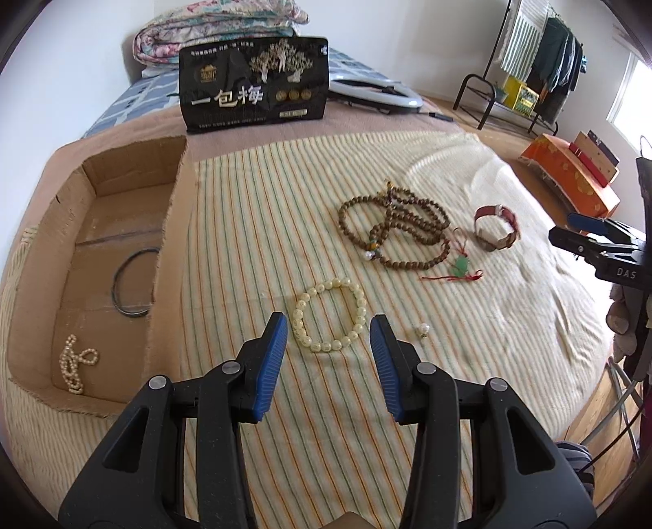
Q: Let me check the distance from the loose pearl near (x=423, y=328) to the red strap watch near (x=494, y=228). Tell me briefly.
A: Best guess: 19.8 cm.
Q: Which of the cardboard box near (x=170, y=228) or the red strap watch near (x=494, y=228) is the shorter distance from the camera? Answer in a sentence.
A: That would be the cardboard box.
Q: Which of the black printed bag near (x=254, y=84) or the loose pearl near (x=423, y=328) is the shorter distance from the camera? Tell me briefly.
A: Looks like the loose pearl.
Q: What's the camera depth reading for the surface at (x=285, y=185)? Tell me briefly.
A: 26.8 cm or so.
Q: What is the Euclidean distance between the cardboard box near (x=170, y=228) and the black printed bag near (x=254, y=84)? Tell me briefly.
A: approx 28.6 cm
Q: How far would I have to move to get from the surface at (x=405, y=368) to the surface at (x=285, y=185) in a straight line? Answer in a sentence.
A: It's about 23.6 cm.
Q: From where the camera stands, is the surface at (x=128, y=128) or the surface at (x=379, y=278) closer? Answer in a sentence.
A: That would be the surface at (x=379, y=278).
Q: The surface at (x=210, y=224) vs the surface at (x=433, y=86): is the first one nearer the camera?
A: Yes
